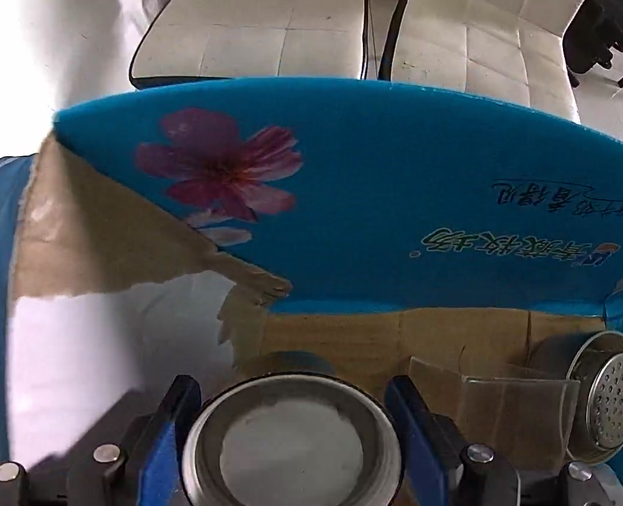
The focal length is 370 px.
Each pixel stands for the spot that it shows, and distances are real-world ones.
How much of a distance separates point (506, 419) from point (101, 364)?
0.14 metres

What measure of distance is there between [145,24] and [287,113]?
45.49 inches

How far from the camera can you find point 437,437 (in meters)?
0.08

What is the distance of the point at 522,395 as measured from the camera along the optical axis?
0.11 m

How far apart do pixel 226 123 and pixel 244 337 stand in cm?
10.3

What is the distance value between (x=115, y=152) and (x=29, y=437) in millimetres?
81

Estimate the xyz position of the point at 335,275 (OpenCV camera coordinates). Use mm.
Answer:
(10, 9, 151)

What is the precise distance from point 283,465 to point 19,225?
99 mm

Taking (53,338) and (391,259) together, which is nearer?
(53,338)

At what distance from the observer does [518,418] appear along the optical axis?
0.11 meters

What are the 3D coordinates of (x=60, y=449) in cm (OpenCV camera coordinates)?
(-7.1, 5.5, 7.4)

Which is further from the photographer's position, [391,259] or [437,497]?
[391,259]

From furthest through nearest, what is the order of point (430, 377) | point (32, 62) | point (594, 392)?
1. point (32, 62)
2. point (430, 377)
3. point (594, 392)

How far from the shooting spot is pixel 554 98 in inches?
22.49

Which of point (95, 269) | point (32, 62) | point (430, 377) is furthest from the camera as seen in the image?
point (32, 62)

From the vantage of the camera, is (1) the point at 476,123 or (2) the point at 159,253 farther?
(2) the point at 159,253

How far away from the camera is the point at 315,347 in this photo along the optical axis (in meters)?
0.17

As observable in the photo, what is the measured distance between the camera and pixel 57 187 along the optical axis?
3.13 inches

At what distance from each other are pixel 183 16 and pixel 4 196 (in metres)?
0.60

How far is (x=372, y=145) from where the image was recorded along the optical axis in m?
0.09

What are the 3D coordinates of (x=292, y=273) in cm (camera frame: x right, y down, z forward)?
(-0.8, 0.8, 15.0)

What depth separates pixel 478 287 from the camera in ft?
0.52

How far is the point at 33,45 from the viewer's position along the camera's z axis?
45.8cm
